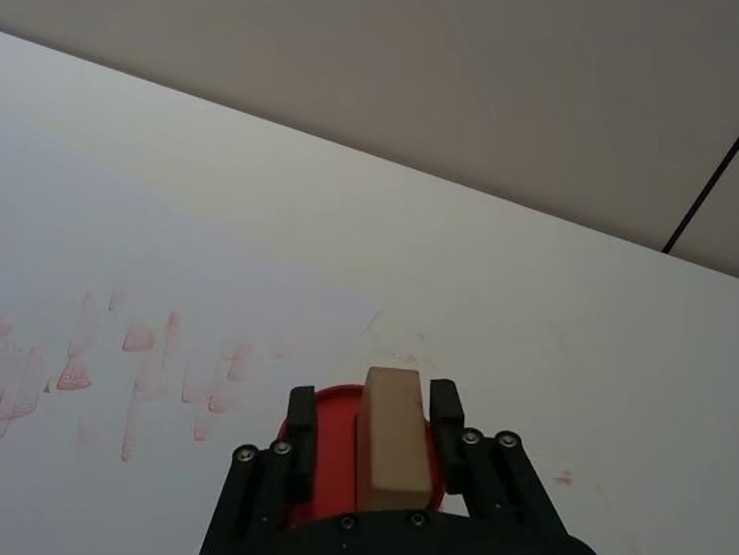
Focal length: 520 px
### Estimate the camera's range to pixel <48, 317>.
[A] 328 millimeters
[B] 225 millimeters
B

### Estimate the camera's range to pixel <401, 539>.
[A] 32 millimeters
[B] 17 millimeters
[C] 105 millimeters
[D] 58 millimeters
C

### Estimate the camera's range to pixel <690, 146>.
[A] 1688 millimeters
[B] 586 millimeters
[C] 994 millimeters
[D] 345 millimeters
D

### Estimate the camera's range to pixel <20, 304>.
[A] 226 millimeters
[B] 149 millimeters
A

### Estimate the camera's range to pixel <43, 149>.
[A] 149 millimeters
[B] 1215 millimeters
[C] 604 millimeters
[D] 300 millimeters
D

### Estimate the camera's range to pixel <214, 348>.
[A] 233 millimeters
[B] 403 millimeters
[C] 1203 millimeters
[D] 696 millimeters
A

